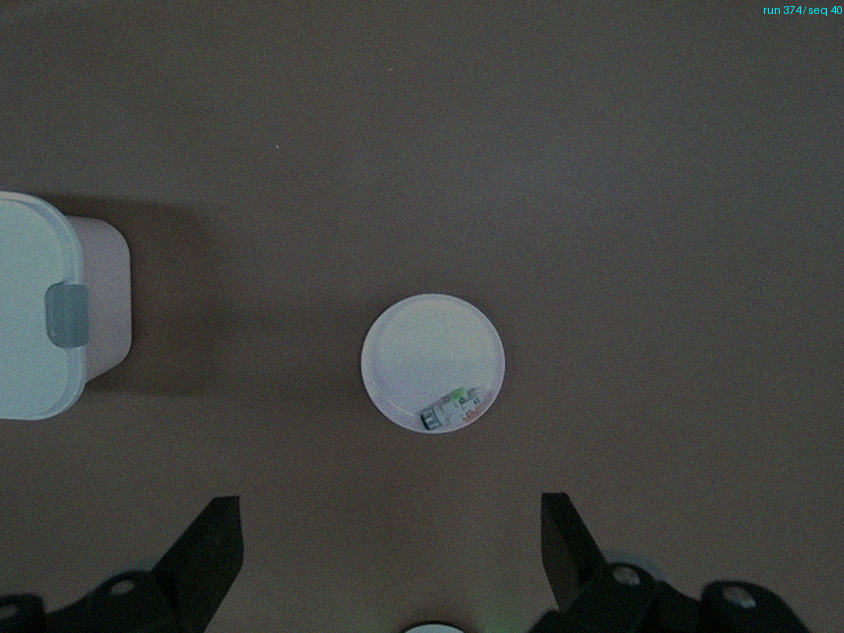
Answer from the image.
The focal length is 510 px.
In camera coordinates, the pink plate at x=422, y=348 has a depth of 0.666 m.
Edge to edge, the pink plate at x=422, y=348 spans 0.187 m.
